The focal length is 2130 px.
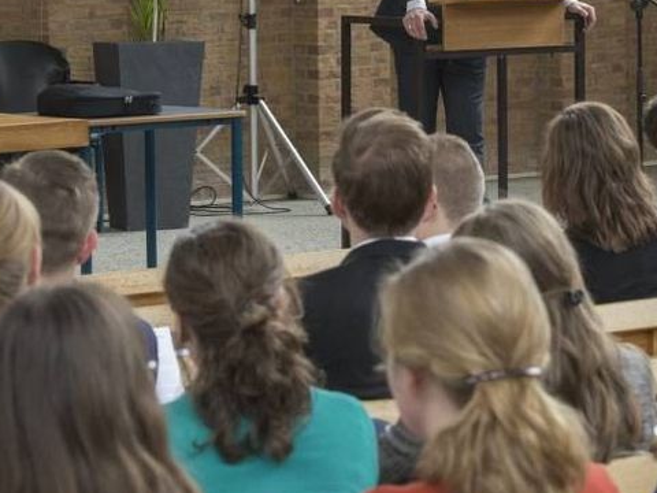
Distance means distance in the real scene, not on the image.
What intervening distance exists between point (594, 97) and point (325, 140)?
2075mm

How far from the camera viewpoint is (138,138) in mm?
11530

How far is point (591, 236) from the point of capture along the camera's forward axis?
4.85 meters

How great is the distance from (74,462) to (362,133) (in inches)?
91.8

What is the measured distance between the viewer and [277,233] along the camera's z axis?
11.3 meters

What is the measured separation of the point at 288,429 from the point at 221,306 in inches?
7.9

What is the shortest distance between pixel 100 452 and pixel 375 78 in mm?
10926

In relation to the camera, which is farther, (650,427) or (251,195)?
(251,195)

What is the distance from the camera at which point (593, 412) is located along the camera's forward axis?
3292 mm

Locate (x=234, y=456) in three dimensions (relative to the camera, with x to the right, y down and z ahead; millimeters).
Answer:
(-133, 299, 3052)

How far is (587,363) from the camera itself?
3.27 metres

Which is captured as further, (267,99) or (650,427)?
(267,99)

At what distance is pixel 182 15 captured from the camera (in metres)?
12.5

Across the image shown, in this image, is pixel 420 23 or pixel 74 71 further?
pixel 74 71

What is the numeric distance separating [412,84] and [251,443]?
643 cm

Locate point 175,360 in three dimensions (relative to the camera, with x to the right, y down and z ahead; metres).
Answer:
(-0.29, 0.22, 4.11)

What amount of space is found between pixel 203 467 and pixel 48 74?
344 inches

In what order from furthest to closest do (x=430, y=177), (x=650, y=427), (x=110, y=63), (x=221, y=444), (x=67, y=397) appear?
(x=110, y=63)
(x=430, y=177)
(x=650, y=427)
(x=221, y=444)
(x=67, y=397)

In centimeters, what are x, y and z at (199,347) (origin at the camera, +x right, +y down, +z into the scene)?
(-19, 14, 308)

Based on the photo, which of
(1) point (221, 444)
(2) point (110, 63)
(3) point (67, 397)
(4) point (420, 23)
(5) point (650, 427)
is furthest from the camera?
(2) point (110, 63)

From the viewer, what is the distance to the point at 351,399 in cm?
313

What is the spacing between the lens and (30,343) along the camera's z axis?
2.16m

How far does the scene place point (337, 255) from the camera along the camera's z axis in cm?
578
